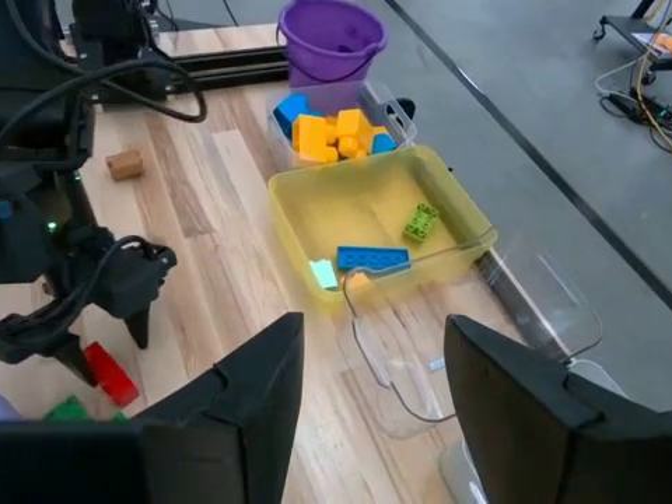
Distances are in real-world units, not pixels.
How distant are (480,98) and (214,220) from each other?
2.242 metres

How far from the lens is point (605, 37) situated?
10.492 ft

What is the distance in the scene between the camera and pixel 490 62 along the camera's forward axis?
2.726 meters

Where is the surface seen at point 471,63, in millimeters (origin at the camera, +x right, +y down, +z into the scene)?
(797, -1112, 2679)

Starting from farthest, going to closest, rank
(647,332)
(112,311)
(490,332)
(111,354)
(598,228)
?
(598,228) → (647,332) → (111,354) → (112,311) → (490,332)

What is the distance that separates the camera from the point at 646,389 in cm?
155.8

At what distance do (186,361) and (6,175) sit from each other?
0.262m

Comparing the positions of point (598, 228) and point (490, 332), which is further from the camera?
point (598, 228)

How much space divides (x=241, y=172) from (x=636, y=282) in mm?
1833

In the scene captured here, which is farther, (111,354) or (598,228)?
(598,228)

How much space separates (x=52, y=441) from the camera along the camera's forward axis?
34 millimetres

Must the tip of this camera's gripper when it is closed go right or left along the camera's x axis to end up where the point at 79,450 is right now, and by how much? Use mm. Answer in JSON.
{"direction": "left", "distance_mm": 30}

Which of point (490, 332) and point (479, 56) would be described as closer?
point (490, 332)

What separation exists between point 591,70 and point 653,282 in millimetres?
1636

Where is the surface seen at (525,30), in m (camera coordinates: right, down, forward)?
(1.283, -1.502, 3.063)

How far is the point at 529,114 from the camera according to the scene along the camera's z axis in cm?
246.6

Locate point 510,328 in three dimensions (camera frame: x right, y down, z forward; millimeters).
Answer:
(226, 99, 588)

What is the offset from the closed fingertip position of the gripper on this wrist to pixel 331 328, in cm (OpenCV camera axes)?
(-1.6, 7.2, 43.4)

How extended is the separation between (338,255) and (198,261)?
17.7cm

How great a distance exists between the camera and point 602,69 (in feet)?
9.493

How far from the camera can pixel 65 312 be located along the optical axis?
1.235 feet

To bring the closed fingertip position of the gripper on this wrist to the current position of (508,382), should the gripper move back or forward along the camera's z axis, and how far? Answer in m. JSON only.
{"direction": "back", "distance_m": 0.035}

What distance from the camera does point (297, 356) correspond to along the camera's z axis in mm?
92

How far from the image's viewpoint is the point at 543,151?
228.8 centimetres

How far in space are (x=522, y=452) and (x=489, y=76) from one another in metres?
2.891

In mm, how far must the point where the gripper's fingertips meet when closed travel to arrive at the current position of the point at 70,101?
329

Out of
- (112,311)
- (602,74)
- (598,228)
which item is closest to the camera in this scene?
(112,311)
